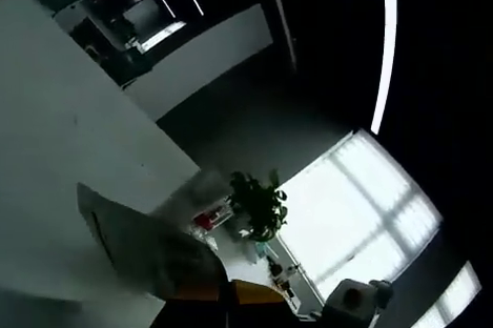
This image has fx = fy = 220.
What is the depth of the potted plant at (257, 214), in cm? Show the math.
Physical size: about 31.3 cm
Edge pixels: (256, 180), (258, 241)
Apparent size = sqrt((258 - 256)^2 + (241 - 180)^2) = 61 px
Depth = focal length * physical size / apparent size = 220 * 31.3 / 61 = 112.9 cm
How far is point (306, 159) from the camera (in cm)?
268.2
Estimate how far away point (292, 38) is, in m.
2.56
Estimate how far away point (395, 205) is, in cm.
196.9
